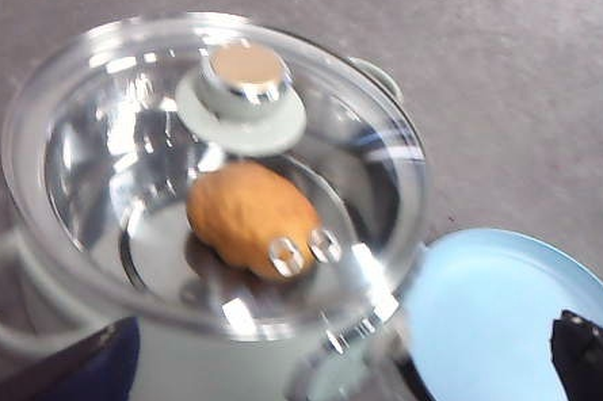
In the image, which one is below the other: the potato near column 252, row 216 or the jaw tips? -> The jaw tips
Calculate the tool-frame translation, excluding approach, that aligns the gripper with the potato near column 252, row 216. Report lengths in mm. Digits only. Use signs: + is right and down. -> -59, 64
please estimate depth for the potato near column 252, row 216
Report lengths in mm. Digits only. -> 376
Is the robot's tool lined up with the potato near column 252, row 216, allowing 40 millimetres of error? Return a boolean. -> False
